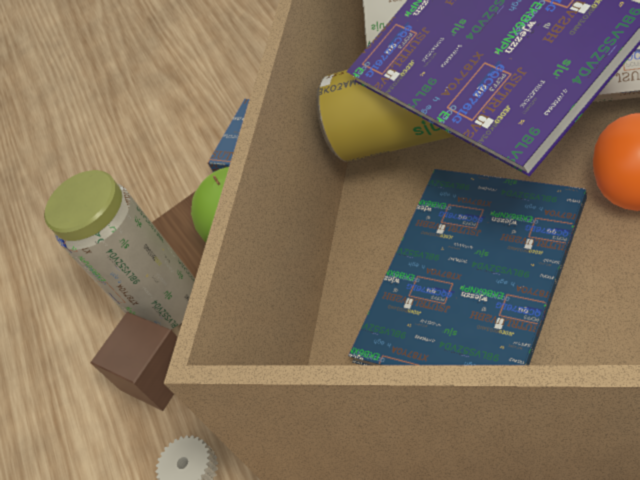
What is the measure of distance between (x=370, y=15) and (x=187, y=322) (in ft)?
1.16

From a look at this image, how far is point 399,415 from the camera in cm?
45.6

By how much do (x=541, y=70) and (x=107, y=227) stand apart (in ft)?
1.09

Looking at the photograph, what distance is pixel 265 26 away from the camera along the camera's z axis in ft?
3.12

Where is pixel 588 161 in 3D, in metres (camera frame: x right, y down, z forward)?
(0.222, -0.065, 0.682)

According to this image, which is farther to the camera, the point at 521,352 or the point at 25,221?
the point at 25,221

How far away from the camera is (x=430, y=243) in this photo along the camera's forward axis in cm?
67.0

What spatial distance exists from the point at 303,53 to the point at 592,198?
26.1 cm

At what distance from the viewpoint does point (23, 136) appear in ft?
3.20

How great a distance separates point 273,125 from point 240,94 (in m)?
0.29

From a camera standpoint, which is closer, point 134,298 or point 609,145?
point 609,145

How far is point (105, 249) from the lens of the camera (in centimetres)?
62.8

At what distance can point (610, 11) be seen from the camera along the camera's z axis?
535 millimetres

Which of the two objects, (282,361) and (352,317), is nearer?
(282,361)

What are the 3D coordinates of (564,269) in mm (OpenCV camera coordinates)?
(186, 22, 629)

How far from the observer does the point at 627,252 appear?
0.62m

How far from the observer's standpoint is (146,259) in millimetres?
658
